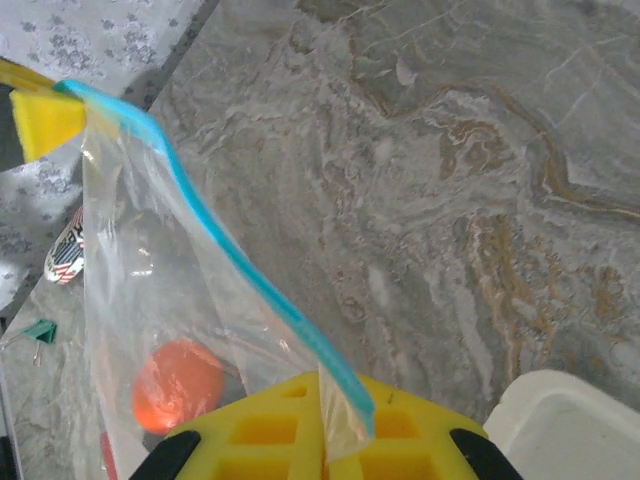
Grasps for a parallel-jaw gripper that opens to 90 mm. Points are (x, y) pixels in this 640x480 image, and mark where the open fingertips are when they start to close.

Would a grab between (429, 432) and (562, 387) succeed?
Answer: No

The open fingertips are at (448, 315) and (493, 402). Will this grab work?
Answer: No

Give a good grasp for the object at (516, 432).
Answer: [[521, 348], [567, 443]]

